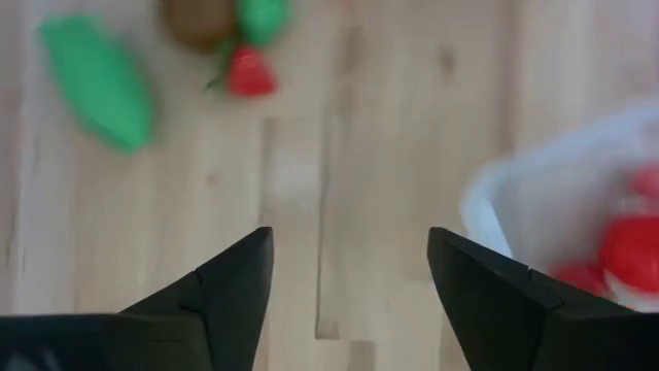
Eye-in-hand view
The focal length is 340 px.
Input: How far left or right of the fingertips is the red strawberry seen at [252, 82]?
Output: 6.1 centimetres to the left to line up with the red strawberry seen at [252, 82].
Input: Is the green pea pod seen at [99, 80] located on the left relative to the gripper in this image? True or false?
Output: True.
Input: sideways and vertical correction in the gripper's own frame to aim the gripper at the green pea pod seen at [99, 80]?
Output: The alignment correction needed for the green pea pod seen at [99, 80] in the gripper frame is 15.3 centimetres to the left and 4.3 centimetres up.
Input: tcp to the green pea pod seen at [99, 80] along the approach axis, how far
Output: 12.0 centimetres or so.
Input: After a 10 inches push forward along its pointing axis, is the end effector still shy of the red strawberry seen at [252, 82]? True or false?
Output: False.
